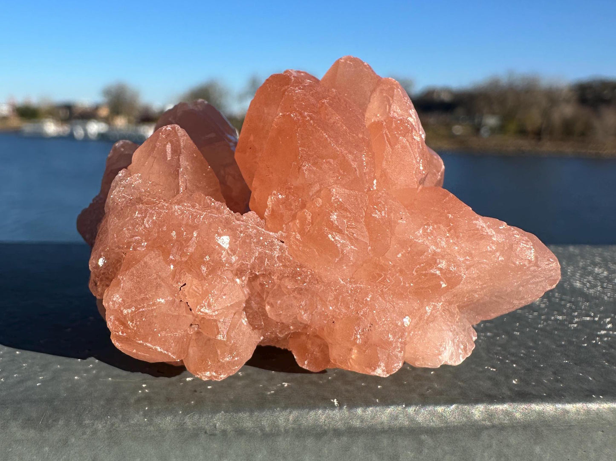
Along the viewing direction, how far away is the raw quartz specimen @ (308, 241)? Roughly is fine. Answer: It's 12 centimeters away.
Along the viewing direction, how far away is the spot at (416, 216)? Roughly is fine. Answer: It's 13 centimeters away.
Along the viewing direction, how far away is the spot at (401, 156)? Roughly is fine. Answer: It's 13 centimeters away.
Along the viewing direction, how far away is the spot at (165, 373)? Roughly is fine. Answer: It's 13 centimeters away.
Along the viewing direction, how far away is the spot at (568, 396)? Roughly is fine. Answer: It's 13 centimeters away.
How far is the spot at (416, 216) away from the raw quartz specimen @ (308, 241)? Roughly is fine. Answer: Roughly 2 centimeters.
